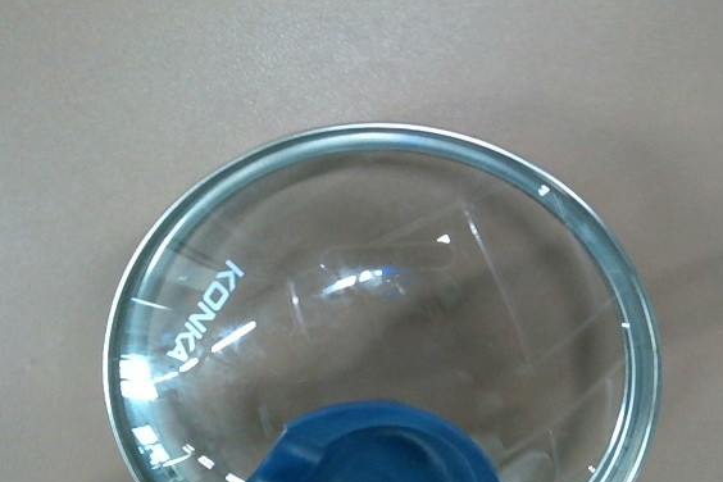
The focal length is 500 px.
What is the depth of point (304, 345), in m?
0.18
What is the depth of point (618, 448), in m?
0.19
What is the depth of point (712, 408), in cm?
21.5
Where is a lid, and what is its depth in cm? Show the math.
Position in the image: (408, 264)
Edge pixels: (112, 313), (653, 322)
Size in pixels = sqrt((653 - 112)^2 + (322 - 313)^2) = 541 px
Real size: about 18.4 cm
Distance = focal length * real size / size in pixels = 500 * 18.4 / 541 = 17.0 cm
